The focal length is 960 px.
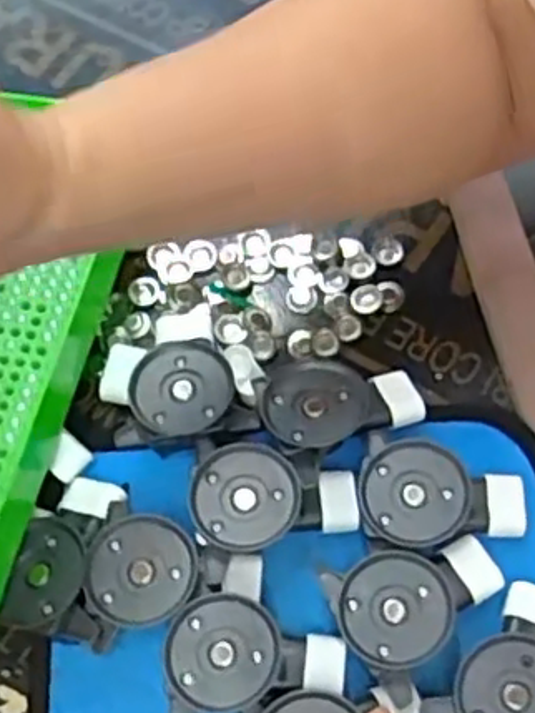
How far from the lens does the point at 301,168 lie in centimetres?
32.8

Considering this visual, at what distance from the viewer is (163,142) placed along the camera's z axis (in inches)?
11.37

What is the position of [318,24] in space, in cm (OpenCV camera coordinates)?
(1.7, -11.1, 32.9)

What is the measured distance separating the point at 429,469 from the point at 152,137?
169 mm

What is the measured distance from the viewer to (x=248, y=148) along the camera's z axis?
0.309m

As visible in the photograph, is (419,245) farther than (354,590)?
Yes

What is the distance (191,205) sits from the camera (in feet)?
1.017

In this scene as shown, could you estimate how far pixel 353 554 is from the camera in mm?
383

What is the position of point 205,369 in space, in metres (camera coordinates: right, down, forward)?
(-0.025, 0.006, 0.401)

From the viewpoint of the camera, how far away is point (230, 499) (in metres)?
0.375

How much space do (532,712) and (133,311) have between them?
243mm

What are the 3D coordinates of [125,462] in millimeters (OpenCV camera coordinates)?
(-59, 45, 410)

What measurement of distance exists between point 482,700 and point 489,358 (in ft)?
0.496

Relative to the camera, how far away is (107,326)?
0.444 m

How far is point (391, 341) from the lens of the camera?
431 millimetres

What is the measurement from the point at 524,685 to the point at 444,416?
11.8cm

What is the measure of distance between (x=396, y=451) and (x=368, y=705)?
9.7 cm

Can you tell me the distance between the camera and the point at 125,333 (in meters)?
0.445

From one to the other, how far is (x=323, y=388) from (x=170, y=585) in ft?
0.325
